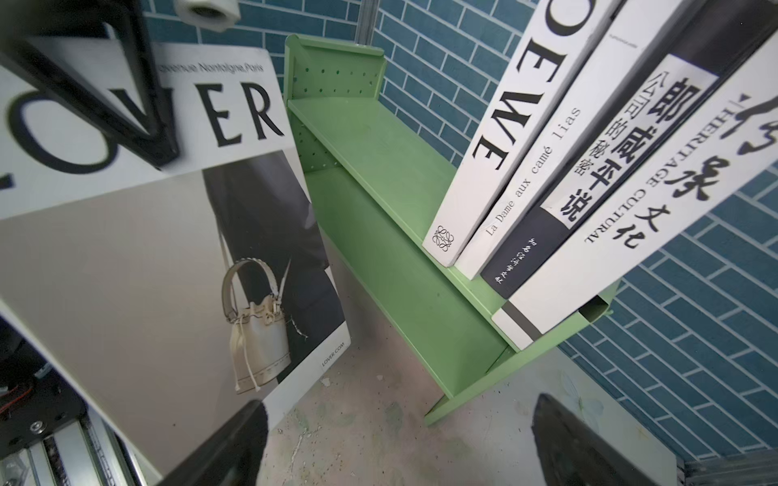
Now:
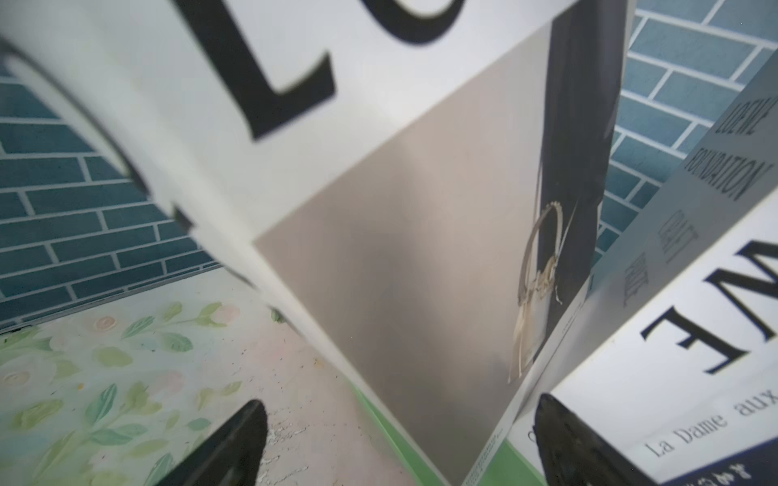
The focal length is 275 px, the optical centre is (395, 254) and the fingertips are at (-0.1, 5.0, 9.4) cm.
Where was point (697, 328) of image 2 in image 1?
[491, 144]
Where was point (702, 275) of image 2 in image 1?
[490, 115]
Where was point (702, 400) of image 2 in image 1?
[500, 191]
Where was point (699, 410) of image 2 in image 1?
[504, 199]
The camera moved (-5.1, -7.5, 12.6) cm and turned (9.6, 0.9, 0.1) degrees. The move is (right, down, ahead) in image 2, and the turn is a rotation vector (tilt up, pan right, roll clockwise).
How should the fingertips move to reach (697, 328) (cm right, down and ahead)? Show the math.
In image 1: (491, 144)
Lens distortion: small
Without the rotation = (491, 144) rotated by (-9.6, -0.9, -0.1) degrees = (481, 195)
Disparity in x = 481 - 697 = -216 px
Pixels from centre = 481 - 395 = 86 px
Depth = (focal length * move right - pixels from centre * move ahead) / disparity = (275 * (-5.1) - 86 * 12.6) / (-216) = (-1402.5 - 1083.6) / (-216) = -2486.1 / (-216) = 11.5 cm
Right of the camera ≈ 12.7 cm
Down from the camera ≈ 2.9 cm
Offset = (right, down, depth) - fingertips = (12.7, 2.9, 11.5) - (-0.1, 5.0, 9.4) = (12.8, -2.1, 2.1) cm
Is that point where the fingertips would close? no
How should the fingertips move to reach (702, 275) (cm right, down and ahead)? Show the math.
In image 1: (490, 115)
Lens distortion: small
Without the rotation = (490, 115) rotated by (-9.6, -0.9, -0.1) degrees = (479, 169)
Disparity in x = 479 - 702 = -223 px
Pixels from centre = 479 - 395 = 84 px
Depth = (focal length * move right - pixels from centre * move ahead) / disparity = (275 * (-5.1) - 84 * 12.6) / (-223) = (-1402.5 - 1058.4) / (-223) = -2460.9 / (-223) = 11.0 cm
Right of the camera = (x - centre x) * depth / focal length = (702 - 395) * 11.0 / 275 = 12.3 cm
Down from the camera = (y - centre y) * depth / focal length = (275 - 254) * 11.0 / 275 = 0.8 cm
Offset = (right, down, depth) - fingertips = (12.3, 0.8, 11.0) - (-0.1, 5.0, 9.4) = (12.4, -4.2, 1.6) cm
Is that point where the fingertips would close? no
